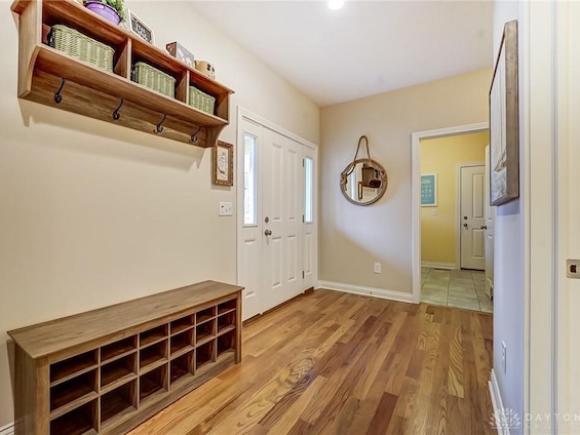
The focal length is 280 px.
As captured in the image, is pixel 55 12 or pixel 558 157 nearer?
pixel 558 157

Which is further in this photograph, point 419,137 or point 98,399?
point 419,137

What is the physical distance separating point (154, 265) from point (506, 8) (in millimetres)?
2375

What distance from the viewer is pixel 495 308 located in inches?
72.4

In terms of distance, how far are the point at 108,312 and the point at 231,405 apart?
84cm

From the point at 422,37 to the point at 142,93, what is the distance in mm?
2366

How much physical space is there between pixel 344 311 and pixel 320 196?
166cm

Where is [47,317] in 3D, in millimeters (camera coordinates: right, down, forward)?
(-1175, 485, 1284)

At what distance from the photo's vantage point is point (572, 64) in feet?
2.95

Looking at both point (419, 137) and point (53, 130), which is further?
point (419, 137)

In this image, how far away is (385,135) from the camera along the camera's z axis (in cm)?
358

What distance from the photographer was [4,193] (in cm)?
116

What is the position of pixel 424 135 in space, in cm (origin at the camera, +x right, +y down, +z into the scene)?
(157, -96, 336)

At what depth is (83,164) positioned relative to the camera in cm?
143

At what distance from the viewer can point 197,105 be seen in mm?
1867

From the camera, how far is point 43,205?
1.28 m

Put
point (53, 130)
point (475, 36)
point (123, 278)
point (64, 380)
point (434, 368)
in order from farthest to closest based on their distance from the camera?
point (475, 36) > point (434, 368) > point (123, 278) > point (53, 130) > point (64, 380)

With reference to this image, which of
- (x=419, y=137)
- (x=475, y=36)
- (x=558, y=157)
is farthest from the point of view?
(x=419, y=137)

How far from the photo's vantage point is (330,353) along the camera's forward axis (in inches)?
83.4

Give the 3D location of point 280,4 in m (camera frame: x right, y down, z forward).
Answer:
(-0.07, -1.57, 2.05)

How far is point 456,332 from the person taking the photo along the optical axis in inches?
100

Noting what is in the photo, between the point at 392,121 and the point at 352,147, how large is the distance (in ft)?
1.85

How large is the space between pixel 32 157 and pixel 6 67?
398mm
